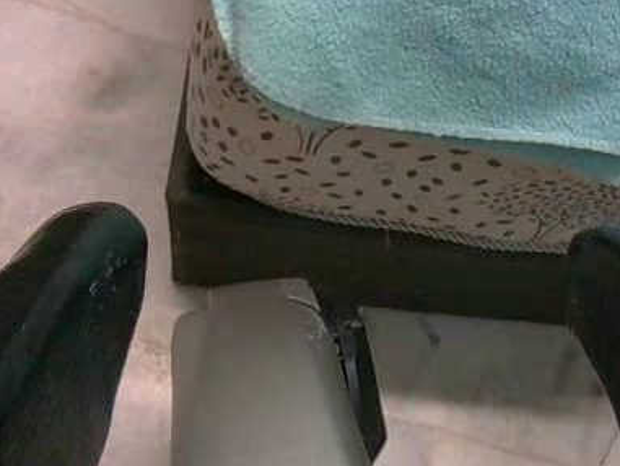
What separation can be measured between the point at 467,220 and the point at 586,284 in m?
0.28

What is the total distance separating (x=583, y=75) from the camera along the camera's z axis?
0.759 ft

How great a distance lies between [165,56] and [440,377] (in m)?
0.41

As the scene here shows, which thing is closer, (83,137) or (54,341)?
(54,341)

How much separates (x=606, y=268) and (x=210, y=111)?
9.44 inches

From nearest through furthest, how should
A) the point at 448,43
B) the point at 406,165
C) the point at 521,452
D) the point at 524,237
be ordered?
the point at 448,43 → the point at 406,165 → the point at 524,237 → the point at 521,452

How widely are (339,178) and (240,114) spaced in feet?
0.21

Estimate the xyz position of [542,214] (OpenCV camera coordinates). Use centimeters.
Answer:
(12.5, -1.0, 35.2)

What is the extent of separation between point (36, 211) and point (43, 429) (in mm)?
576

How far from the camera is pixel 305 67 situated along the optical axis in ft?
0.73

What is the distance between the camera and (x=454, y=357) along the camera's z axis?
610mm

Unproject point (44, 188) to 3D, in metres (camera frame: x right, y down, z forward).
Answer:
(-0.243, -0.042, 0.603)

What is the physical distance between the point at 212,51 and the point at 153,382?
36.3 cm

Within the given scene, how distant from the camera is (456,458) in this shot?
1.911 ft

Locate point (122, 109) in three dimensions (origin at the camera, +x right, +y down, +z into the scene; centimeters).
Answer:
(-18.3, -12.1, 64.0)

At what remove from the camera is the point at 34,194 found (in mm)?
600

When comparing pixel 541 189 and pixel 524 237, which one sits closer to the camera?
pixel 541 189

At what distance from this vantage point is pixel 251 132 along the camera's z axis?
30.3 centimetres

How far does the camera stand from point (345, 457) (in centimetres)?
18.5

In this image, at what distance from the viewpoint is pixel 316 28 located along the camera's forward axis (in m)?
0.22

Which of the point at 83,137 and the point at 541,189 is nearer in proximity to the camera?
the point at 541,189

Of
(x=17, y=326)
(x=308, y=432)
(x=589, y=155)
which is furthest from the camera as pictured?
(x=589, y=155)

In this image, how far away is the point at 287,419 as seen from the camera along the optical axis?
0.19 m
